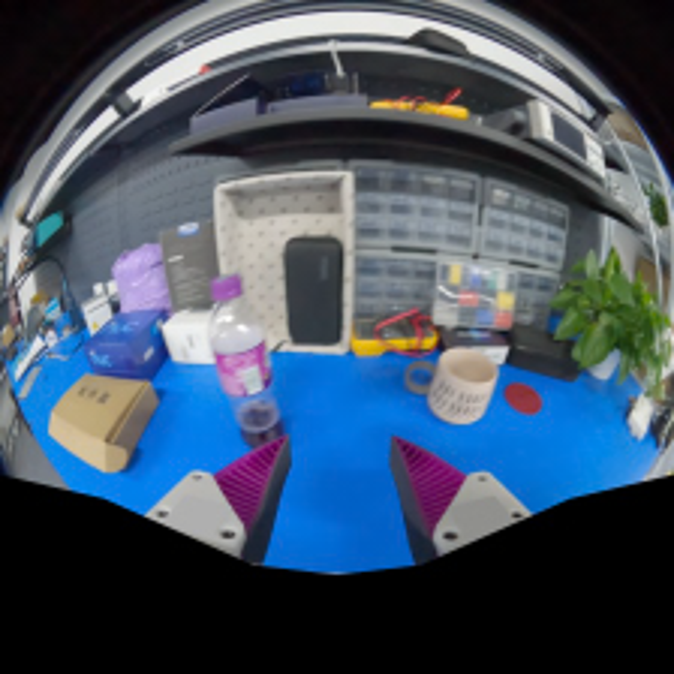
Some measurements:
lens-to-pixel x=248, y=476 distance ... 10.3 cm.
pixel x=314, y=311 camera distance ... 49.6 cm.
pixel x=281, y=299 depth ... 56.8 cm.
depth difference (pixel x=157, y=332 farther than pixel x=188, y=482) ... 40.3 cm.
pixel x=410, y=296 z-depth ... 56.5 cm.
dist pixel x=314, y=311 to pixel x=154, y=488 ... 41.8 cm.
